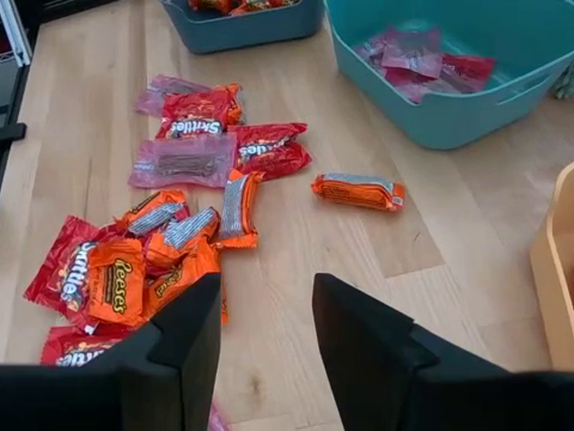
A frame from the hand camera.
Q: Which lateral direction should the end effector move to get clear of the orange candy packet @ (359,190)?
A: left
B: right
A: A
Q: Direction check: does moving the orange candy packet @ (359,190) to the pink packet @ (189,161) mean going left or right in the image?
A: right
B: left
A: B
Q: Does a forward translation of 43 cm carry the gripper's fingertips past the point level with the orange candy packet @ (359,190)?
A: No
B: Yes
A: B
